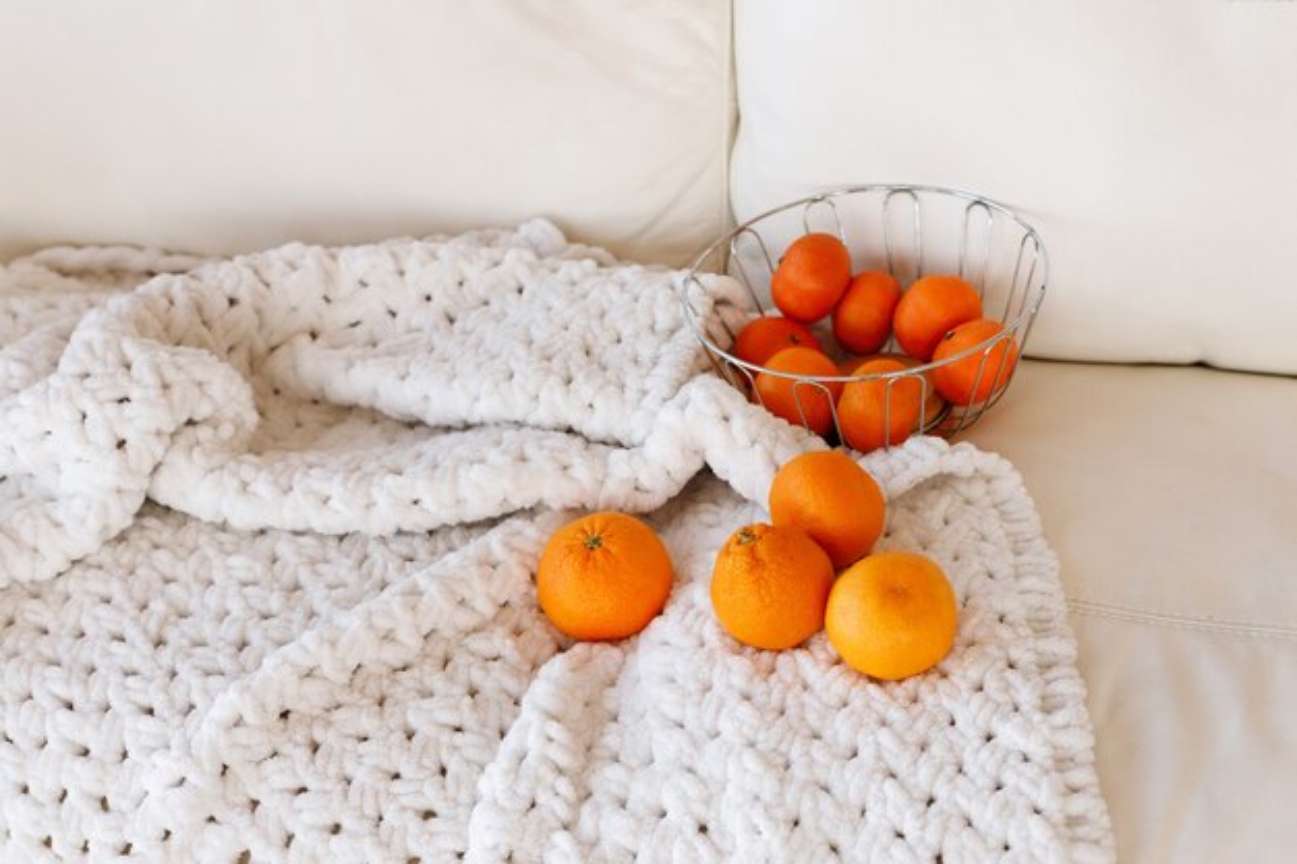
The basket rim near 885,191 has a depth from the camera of 1.30 m.
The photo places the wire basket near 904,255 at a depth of 1.32 m.
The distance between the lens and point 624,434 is 1.23 m.
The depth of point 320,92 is 1.37 m.
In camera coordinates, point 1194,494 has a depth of 1.21 m.
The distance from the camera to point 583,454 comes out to 1.22 m.
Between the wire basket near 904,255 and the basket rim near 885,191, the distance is 0.05 m.
